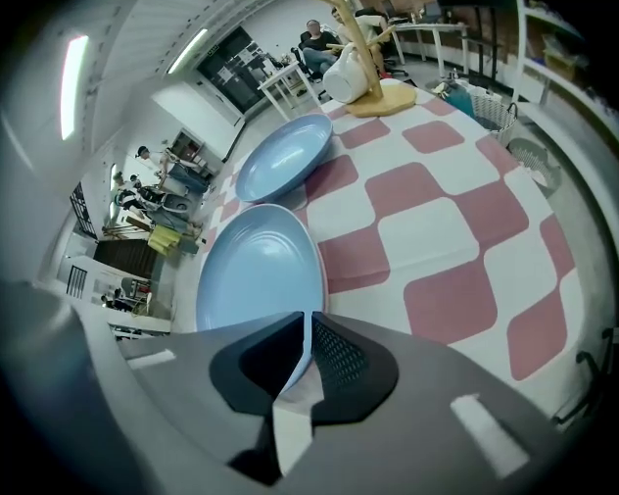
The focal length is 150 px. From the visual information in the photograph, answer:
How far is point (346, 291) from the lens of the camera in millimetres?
151

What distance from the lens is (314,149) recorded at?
0.847ft

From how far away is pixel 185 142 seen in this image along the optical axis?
89.24 inches

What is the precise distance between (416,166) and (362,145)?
97 mm

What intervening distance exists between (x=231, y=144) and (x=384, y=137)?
4.424 meters

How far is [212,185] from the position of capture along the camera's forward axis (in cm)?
282.3

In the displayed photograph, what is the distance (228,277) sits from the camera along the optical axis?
232mm

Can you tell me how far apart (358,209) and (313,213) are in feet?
0.210

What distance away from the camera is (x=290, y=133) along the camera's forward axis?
0.314m

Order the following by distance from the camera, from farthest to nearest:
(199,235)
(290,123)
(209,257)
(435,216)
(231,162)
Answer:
(231,162)
(199,235)
(290,123)
(209,257)
(435,216)

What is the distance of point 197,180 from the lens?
252.6 cm

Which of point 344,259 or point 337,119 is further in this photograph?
point 337,119

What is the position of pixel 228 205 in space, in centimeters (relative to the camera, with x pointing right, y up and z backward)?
(-22.2, 11.4, -37.0)

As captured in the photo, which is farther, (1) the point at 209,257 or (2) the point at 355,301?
(1) the point at 209,257

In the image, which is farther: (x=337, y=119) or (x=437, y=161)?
(x=337, y=119)

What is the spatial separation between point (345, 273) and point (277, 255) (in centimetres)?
8.7

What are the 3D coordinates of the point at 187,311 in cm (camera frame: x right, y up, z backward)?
(-173.2, -92.3, -169.2)

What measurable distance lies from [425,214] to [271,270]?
0.191 metres

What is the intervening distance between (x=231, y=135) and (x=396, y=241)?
189.79 inches

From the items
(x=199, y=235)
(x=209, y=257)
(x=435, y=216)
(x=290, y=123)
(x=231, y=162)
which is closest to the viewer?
(x=435, y=216)

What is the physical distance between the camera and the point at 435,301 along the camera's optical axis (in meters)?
0.105

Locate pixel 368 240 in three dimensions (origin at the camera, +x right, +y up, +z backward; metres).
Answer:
(0.065, 0.007, -0.156)

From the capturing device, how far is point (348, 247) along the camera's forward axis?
0.166 m
